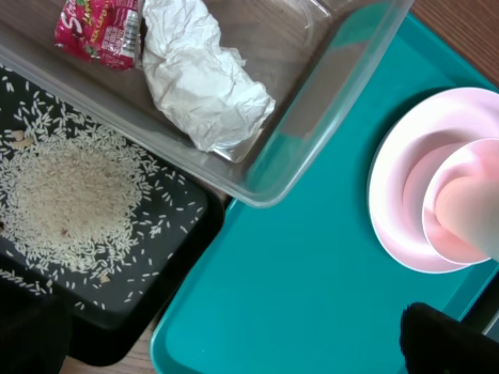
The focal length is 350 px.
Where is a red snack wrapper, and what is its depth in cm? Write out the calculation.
Position in the image: (97, 28)
Endpoints: (56, 34), (138, 34)
Size in pixels = 138 - 56 = 82 px
Real size: about 5.8 cm
Distance from the camera = focal length * real size / size in pixels = 350 * 5.8 / 82 = 24.8 cm
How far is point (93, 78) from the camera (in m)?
0.277
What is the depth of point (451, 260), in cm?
32.3
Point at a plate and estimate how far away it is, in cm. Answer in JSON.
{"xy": [467, 113], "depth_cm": 32.9}
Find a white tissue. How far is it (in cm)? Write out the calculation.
Position in the image: (218, 105)
Endpoints: (154, 99), (225, 48)
Size in pixels = sqrt((225 - 154)^2 + (99 - 48)^2) = 87 px
Real size: about 6.5 cm
Distance from the camera = focal length * real size / size in pixels = 350 * 6.5 / 87 = 26.1 cm
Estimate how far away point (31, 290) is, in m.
0.312
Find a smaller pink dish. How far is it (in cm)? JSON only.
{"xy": [490, 159], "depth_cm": 33.2}
